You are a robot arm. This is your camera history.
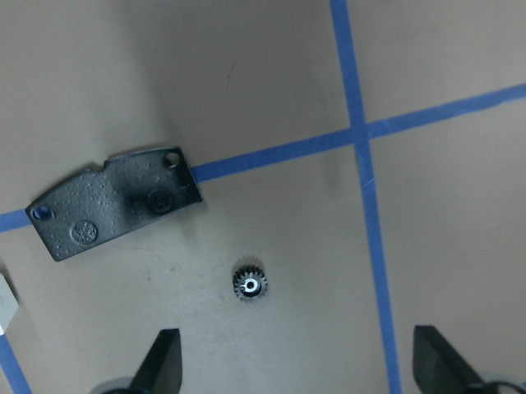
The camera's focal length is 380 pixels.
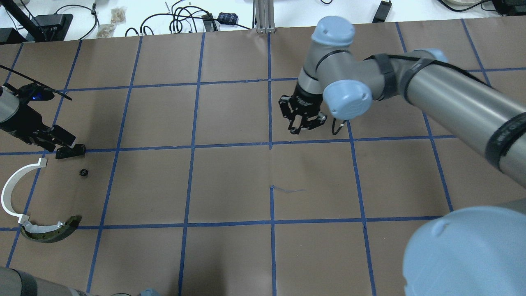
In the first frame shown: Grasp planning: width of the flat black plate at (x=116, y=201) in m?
0.041m
